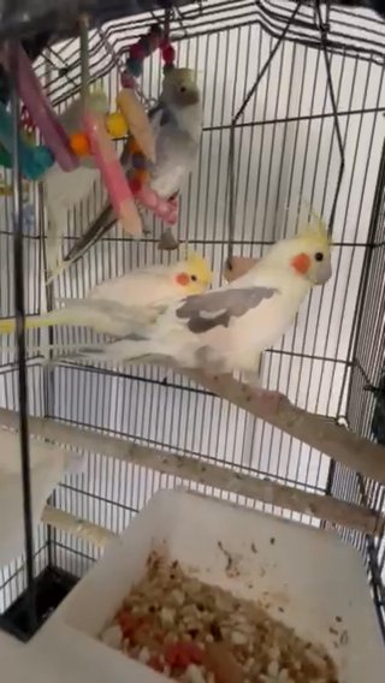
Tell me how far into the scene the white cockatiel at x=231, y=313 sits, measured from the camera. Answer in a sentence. Looking through the camera, the white cockatiel at x=231, y=313 is about 69.7 centimetres away.
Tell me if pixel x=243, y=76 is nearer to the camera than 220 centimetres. Yes
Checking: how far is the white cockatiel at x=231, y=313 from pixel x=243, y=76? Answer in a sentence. The direct distance between the white cockatiel at x=231, y=313 and pixel x=243, y=76 works out to 49.9 centimetres.
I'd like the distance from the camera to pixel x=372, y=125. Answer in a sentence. The camera is separated from pixel x=372, y=125 by 96.7 centimetres.
